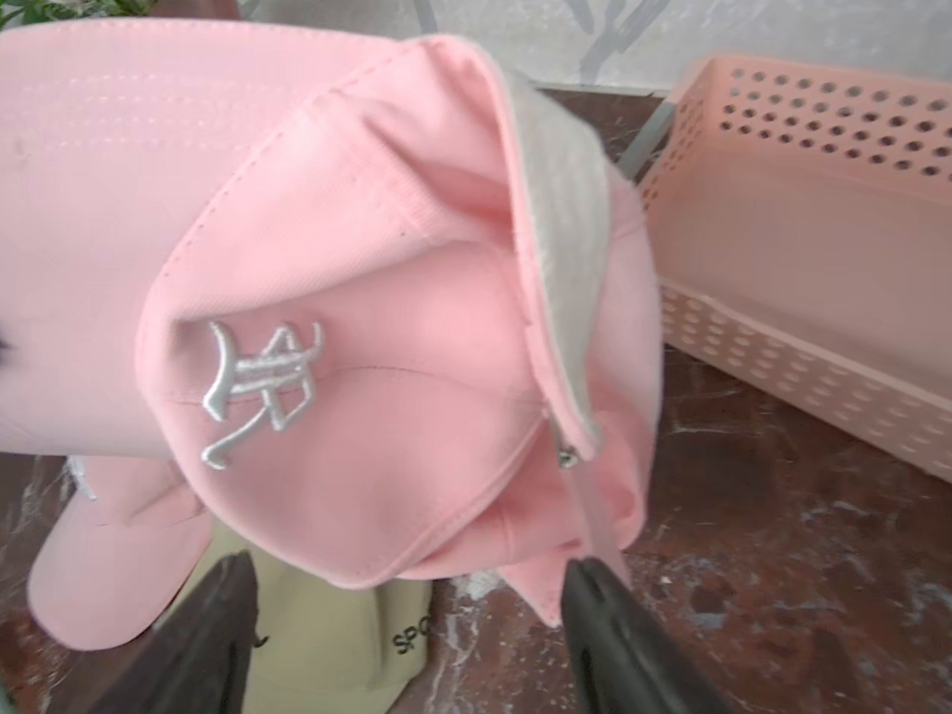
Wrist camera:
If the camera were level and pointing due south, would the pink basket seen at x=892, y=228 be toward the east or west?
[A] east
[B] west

B

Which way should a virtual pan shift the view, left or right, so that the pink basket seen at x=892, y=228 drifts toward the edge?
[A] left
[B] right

A

